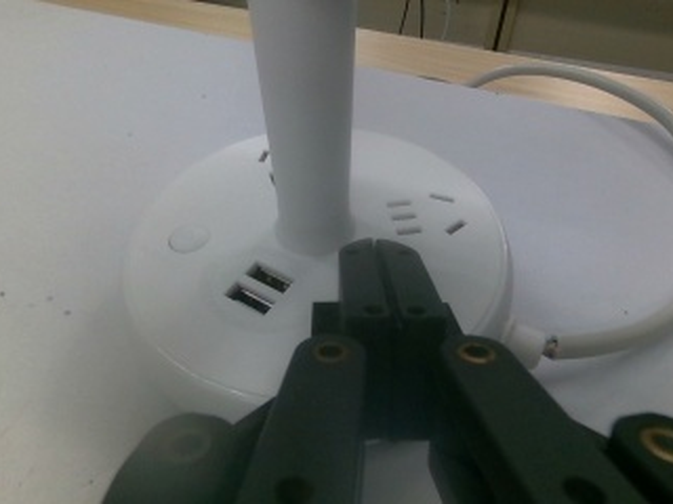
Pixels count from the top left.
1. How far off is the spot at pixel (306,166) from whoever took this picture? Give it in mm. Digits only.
113
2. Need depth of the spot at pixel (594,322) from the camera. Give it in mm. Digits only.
150
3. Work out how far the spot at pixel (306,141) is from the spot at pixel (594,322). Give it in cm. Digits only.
11.2
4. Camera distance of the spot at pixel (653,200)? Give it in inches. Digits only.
7.5
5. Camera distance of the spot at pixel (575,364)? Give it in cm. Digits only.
13.9
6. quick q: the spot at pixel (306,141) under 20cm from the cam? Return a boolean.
True
